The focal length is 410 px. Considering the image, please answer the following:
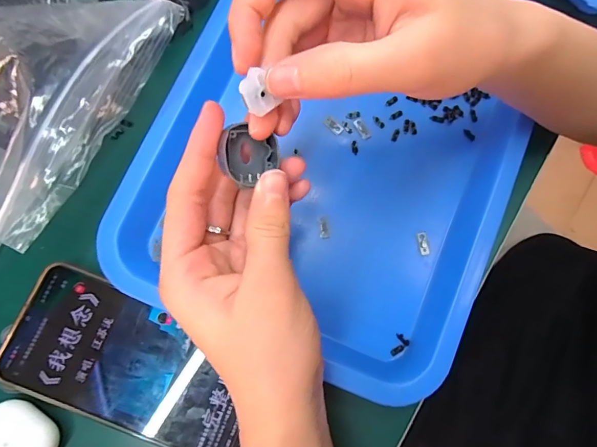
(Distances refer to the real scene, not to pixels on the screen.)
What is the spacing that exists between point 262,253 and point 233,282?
0.020 metres

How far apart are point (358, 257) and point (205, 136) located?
15.2 centimetres

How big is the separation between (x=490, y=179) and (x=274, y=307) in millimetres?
201

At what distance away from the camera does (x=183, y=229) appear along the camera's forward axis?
17.7 cm

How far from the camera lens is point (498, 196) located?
28.4cm

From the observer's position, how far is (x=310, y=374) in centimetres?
17.9

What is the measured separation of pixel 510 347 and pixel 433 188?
166 mm

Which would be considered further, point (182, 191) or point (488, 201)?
point (488, 201)

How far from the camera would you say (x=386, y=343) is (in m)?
0.262

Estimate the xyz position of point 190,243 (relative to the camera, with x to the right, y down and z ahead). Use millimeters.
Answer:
(-46, 9, 178)

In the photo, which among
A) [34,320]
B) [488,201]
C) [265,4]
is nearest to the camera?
[265,4]

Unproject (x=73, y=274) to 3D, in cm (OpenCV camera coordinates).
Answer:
(-14.0, 3.2, 26.2)

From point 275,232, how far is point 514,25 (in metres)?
0.132

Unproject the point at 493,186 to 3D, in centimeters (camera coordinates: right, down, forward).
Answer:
(13.9, -2.6, 28.5)

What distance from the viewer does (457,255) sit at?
0.286m

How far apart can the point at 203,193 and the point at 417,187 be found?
17.3 cm

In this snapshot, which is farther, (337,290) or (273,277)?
(337,290)

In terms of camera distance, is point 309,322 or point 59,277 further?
point 59,277

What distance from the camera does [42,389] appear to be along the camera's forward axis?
0.248m

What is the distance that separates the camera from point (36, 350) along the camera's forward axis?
0.826 ft

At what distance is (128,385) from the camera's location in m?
0.249

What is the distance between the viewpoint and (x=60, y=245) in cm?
28.1

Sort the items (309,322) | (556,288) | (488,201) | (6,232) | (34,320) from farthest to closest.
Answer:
(556,288) > (488,201) > (34,320) > (6,232) > (309,322)
